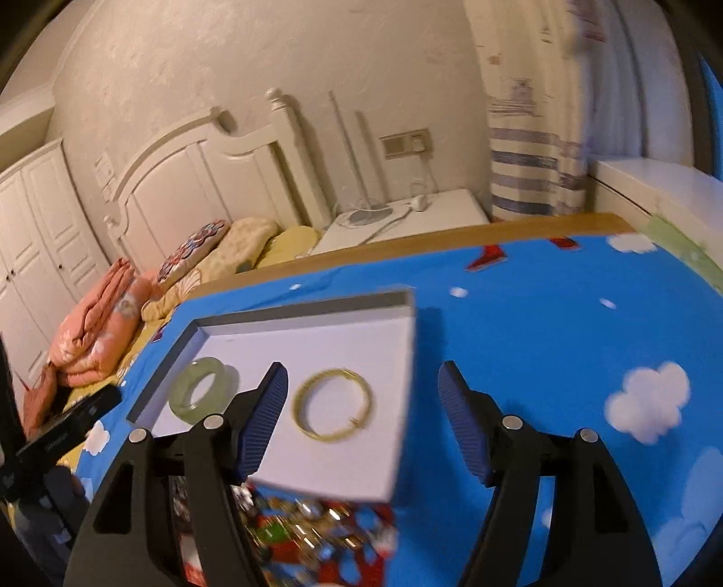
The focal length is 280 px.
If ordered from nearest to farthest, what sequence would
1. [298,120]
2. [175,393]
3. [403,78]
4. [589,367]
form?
[589,367] < [175,393] < [403,78] < [298,120]

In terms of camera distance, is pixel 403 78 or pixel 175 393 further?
pixel 403 78

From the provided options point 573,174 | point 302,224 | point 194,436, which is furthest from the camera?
point 302,224

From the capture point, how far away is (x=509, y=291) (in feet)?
0.782

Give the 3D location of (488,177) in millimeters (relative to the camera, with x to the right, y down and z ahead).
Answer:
(454, -439, 871)

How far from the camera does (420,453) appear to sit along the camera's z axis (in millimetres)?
153

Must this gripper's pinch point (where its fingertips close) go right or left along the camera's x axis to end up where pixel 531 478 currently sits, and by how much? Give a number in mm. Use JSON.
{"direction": "right", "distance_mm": 39}

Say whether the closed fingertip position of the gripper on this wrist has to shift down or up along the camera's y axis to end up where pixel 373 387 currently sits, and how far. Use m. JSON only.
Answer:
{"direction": "down", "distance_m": 0.031}

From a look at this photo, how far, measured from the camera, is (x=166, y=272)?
2.856 feet

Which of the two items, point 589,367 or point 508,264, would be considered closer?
point 589,367

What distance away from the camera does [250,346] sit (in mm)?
293

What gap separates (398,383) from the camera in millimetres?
201

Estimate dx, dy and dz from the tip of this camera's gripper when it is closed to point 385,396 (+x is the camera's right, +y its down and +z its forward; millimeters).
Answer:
(15, 35, 66)

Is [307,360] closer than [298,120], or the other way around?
[307,360]

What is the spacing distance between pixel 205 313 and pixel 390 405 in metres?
0.342

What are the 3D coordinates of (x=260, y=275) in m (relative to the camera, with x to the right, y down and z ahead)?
(-0.171, -0.039, 0.441)

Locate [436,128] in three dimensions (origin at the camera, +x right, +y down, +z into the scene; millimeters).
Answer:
(250, -585, 806)

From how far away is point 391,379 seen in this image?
20.5 centimetres

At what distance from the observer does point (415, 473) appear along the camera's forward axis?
5.65 inches

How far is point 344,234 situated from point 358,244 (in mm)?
121

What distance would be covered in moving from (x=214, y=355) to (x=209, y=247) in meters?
0.769

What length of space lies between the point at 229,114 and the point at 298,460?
47.77 inches

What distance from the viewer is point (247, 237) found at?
0.961 m

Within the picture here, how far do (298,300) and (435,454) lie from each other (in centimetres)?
24.0

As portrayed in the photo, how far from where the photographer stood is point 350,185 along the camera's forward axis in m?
0.995

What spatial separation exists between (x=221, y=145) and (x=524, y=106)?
1065 mm

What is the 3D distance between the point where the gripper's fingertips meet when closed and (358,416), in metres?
0.075
